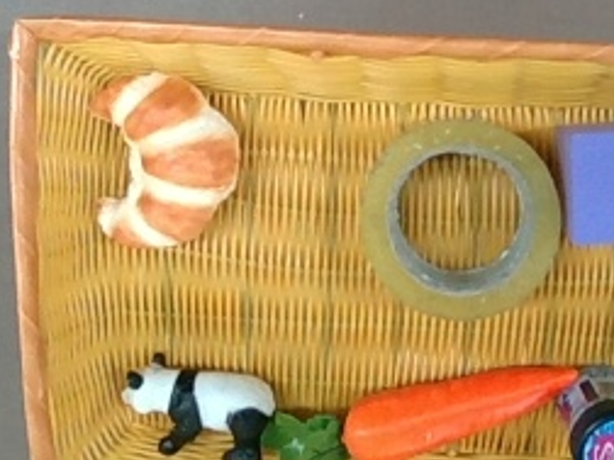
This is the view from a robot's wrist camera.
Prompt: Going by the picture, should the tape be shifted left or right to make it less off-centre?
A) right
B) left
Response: B

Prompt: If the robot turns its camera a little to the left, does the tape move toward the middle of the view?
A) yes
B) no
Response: B

